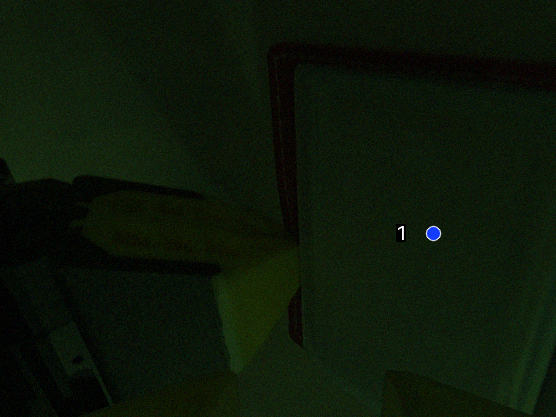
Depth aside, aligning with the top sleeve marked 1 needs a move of 3 cm right and 3 cm up.
